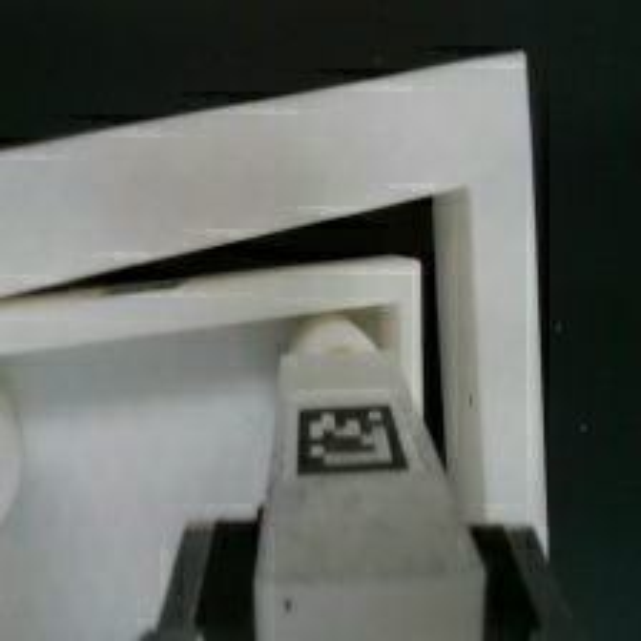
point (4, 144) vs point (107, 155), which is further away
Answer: Point (4, 144).
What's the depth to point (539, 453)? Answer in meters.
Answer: 0.141 m.
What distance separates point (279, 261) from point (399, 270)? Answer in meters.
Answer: 0.043 m.
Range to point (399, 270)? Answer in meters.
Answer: 0.134 m.
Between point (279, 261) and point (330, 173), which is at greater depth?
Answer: Point (279, 261).
